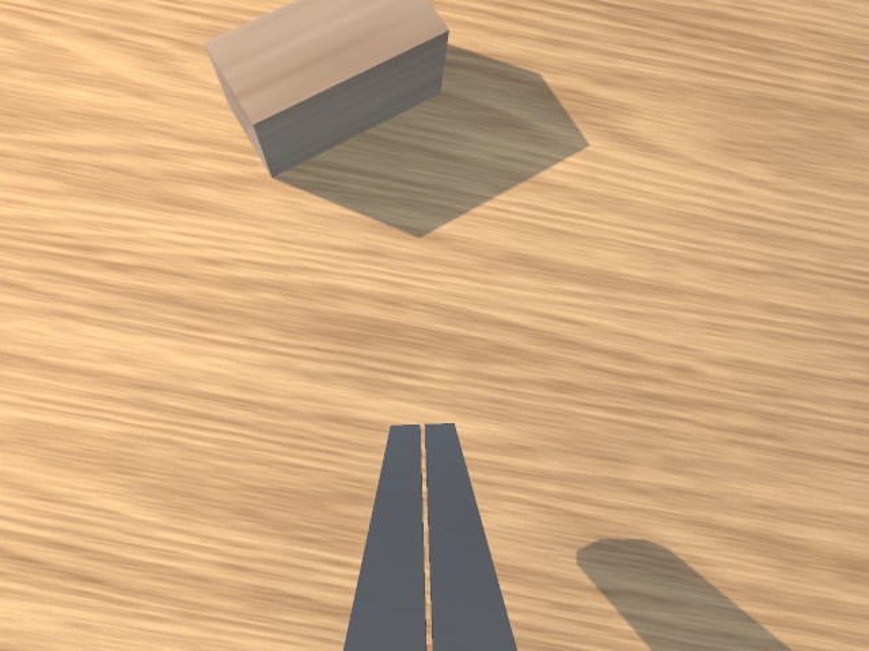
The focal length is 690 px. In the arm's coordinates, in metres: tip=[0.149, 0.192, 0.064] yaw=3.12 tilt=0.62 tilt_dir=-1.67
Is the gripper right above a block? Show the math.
Block: at (327, 72)
Spot straight below the gripper: (416, 448)
Gap right in the picture ≈ -0.018 m
Gap up in the picture ≈ 0.080 m
Picture right, in the arm's axes = (cos(yaw), sin(yaw)) = (cos(3.12), sin(3.12)) = (-1.000, 0.022)
Picture up, in the arm's axes = (-sin(yaw), cos(yaw)) = (-0.022, -1.000)
Move = gap right · picture right + gap up · picture up = -0.018 · (-1.000, 0.022) + 0.080 · (-0.022, -1.000) = (0.016, -0.080) m
Goal = tip + move = (0.149, 0.192) + (0.016, -0.080) = (0.165, 0.112) m
Distance to move = √(0.016² + (-0.080)²) = 0.082 m
Lined up (within 0.02 m)? 0.082 ≥ 0.02, so no
